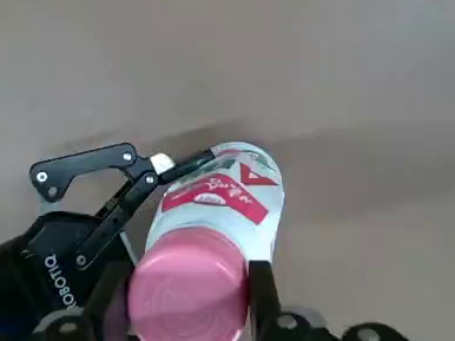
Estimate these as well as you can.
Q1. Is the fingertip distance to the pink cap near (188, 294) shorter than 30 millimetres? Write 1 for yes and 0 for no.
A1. 1

